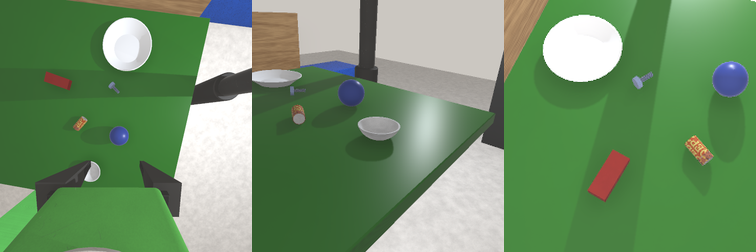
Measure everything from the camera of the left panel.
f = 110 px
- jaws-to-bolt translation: 2.3cm left, 16.0cm up, 23.9cm forward
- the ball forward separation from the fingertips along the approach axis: 18.8cm
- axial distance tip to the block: 25.0cm
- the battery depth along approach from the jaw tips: 23.8cm
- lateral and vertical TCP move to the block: 21.5cm left, 18.3cm up
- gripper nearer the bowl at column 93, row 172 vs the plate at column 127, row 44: the bowl
